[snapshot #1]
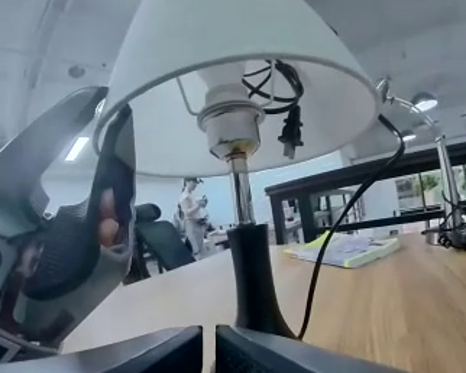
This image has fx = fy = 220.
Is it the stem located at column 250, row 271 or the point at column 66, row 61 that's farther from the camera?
The point at column 66, row 61.
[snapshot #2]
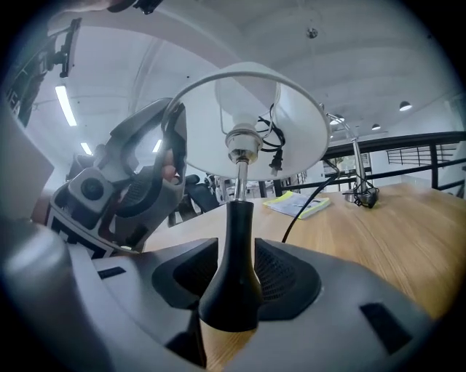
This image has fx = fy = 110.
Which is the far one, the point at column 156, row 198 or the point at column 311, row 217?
The point at column 311, row 217.
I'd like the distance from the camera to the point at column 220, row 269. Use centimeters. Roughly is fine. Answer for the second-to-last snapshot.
59 cm.
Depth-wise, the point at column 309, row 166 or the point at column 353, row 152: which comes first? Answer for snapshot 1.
The point at column 309, row 166.
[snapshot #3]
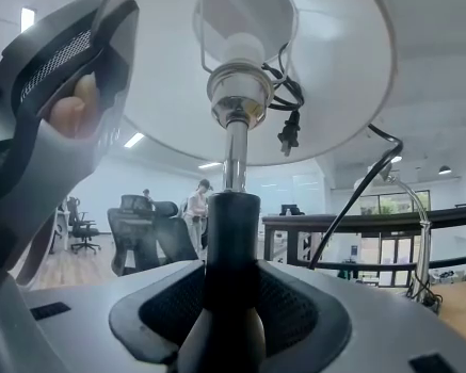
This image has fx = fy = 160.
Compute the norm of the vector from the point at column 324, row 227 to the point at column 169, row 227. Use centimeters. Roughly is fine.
109 cm.
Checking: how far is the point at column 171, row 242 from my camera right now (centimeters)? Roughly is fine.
113 cm.
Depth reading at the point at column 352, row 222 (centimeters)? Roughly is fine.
64 cm.
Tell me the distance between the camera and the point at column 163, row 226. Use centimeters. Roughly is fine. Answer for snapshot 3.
115 cm.
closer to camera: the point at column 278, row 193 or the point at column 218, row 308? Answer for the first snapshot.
The point at column 218, row 308.
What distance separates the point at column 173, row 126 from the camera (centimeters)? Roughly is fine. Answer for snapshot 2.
9 cm.
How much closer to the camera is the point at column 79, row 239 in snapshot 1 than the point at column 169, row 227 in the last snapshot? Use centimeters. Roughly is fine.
114 cm.
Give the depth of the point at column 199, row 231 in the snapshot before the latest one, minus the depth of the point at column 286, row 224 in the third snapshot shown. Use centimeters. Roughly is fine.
-43 cm.
